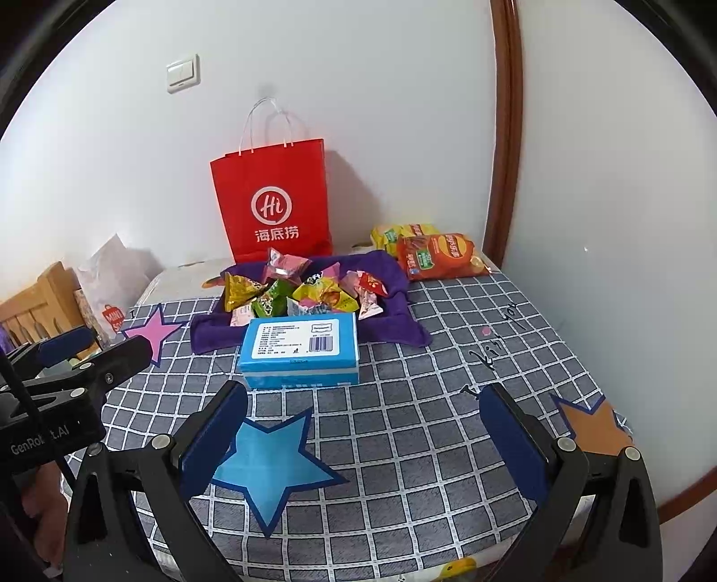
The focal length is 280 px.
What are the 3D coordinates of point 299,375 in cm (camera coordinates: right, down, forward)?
(-8.2, 8.9, 33.9)

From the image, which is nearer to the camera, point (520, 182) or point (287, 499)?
point (287, 499)

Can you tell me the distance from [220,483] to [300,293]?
1.084ft

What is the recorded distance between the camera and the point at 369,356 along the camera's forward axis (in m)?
0.403

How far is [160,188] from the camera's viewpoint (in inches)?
20.53

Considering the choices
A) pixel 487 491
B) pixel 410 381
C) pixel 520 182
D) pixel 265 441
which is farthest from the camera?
pixel 520 182

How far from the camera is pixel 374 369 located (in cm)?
38.2

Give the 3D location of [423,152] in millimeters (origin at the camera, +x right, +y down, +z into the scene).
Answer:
(147, -378, 599)

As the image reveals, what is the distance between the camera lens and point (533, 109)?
1.476ft

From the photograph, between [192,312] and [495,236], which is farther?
[495,236]

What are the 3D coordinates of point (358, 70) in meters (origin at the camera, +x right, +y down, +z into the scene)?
(-0.011, -0.526, 0.451)

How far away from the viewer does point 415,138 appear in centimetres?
57.4

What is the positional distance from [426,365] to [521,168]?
0.586 metres

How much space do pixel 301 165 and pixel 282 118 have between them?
0.169 meters

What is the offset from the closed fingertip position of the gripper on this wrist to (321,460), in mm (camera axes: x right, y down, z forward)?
(-48, 136, 142)

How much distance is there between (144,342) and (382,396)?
0.290 meters

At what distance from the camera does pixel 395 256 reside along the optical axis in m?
0.606

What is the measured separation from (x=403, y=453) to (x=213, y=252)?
665 mm

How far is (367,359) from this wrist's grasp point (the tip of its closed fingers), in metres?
0.272

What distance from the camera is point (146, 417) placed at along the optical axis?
0.291 m

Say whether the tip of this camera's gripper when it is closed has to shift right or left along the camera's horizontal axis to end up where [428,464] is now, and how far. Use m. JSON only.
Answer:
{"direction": "right", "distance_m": 0.070}

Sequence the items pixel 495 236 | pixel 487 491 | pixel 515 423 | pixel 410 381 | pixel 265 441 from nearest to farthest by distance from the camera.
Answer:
pixel 515 423 < pixel 487 491 < pixel 265 441 < pixel 410 381 < pixel 495 236

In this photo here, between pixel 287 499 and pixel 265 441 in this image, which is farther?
pixel 265 441

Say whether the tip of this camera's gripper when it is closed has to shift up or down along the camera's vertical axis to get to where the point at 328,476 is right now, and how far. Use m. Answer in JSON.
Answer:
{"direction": "down", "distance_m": 0.148}

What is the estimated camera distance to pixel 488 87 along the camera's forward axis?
495 millimetres

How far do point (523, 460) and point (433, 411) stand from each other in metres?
0.270

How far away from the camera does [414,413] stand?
0.322 metres
